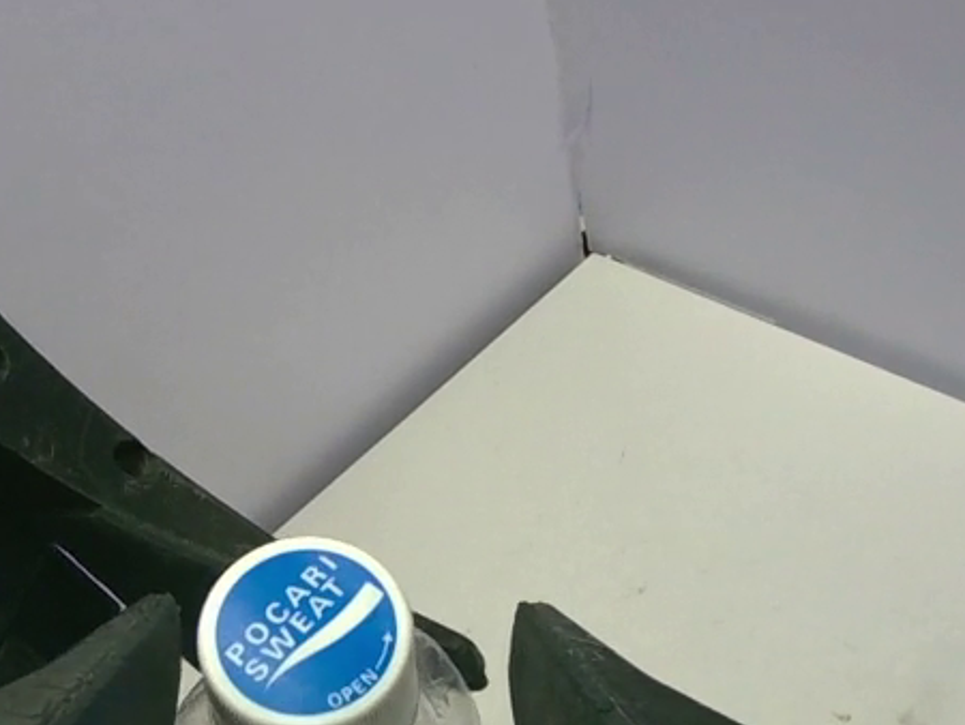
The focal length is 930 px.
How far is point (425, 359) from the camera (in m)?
0.878
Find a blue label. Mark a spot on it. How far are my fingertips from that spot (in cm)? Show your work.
Where the fingertips would meet: pixel (340, 610), depth ≈ 14.9 cm
Blue label: pixel (307, 620), depth ≈ 12.6 cm
Forward = object depth - fingertip depth = 12.6 - 14.9 = -2.3 cm
Right of the fingertips ≈ -0.4 cm
Down from the fingertips ≈ -0.1 cm
Straight-line distance = √(forward² + right² + down²) = √((-2.3)² + (-0.4)² + (-0.1)²) = 2.3 cm
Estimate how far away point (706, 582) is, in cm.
69.1
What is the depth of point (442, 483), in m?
0.824
